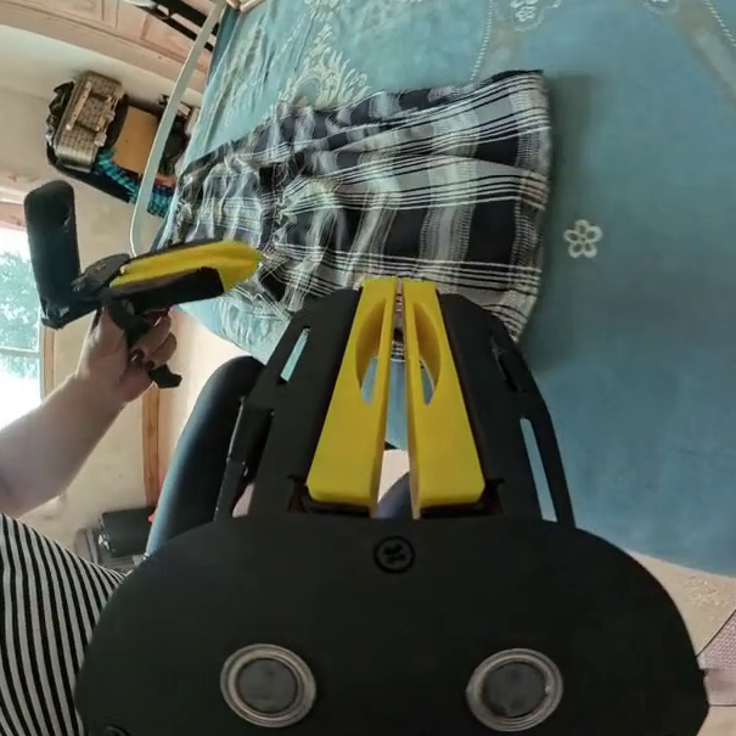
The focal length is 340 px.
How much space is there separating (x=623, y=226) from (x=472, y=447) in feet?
0.57

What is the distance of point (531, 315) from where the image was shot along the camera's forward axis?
0.20 metres

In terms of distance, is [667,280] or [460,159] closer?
[667,280]

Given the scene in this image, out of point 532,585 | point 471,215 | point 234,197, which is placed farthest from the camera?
point 234,197

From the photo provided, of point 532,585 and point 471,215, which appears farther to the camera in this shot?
point 471,215

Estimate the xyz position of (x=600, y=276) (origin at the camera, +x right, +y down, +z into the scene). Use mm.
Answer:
(134, -47, 164)

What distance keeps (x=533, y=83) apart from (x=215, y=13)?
1.21m

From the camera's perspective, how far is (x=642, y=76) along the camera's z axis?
0.12m

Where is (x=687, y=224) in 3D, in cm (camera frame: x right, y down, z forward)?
(17.6, -6.9, 12.4)

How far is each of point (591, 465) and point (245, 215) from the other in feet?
1.71

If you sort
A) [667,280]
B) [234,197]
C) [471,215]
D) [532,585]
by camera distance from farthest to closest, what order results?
[234,197] > [471,215] > [667,280] > [532,585]

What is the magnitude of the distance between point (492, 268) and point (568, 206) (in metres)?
0.07

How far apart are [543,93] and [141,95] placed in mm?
2696

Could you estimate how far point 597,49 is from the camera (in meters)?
0.14

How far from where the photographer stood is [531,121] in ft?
0.58

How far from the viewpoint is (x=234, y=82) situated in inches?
24.13

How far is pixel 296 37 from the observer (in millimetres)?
431

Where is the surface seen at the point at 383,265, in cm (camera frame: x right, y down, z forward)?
(1.3, -8.4, 27.5)

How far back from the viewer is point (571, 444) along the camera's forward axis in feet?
0.59

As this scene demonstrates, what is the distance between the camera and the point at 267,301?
40.2 centimetres

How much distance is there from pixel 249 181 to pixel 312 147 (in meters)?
0.17

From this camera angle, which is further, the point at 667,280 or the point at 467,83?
the point at 467,83

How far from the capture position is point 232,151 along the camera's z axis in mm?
516
